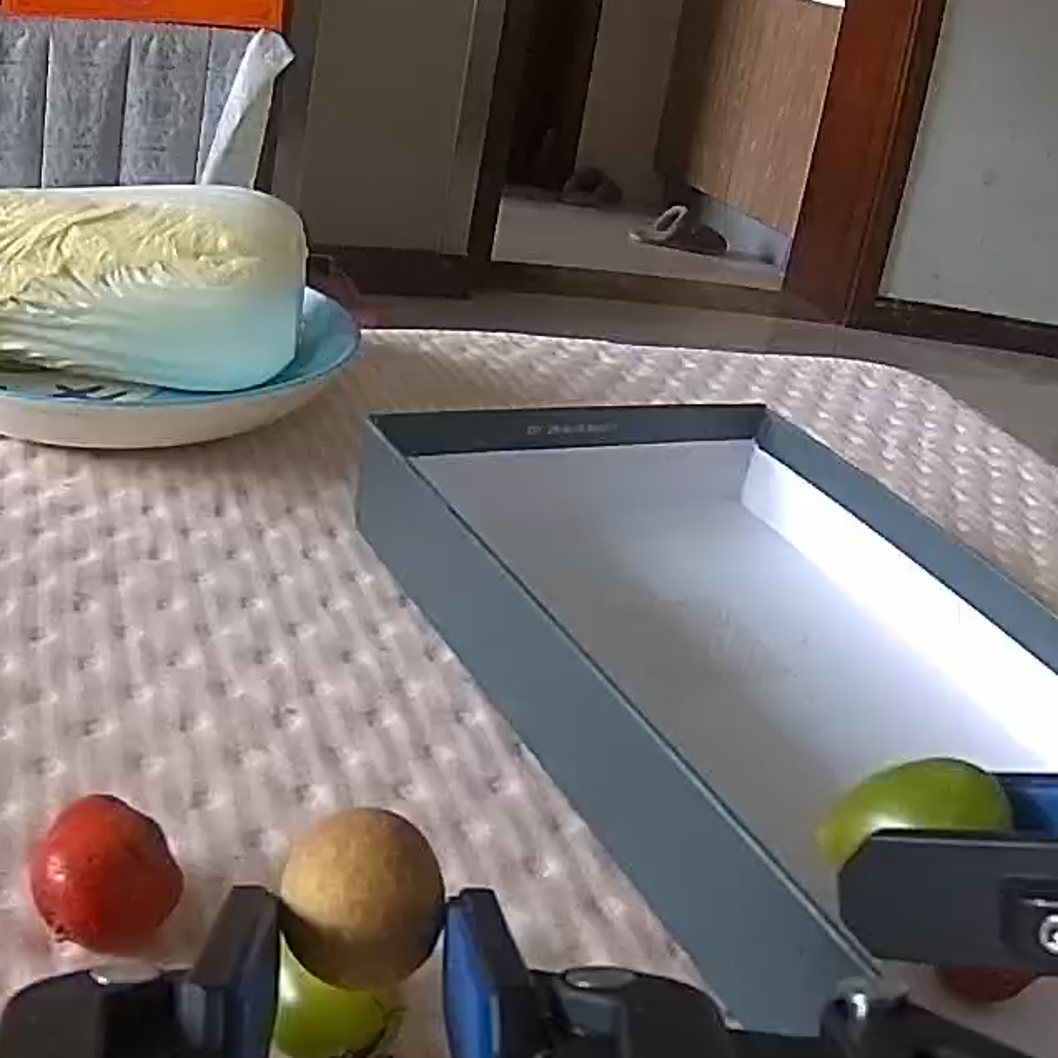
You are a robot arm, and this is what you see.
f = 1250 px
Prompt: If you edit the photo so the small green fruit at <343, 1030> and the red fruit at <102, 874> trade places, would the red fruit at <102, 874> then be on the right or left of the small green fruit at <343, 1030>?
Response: right

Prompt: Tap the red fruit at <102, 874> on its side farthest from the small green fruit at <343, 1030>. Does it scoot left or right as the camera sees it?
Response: right

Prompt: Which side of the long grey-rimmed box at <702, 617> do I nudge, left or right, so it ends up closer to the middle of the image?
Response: right

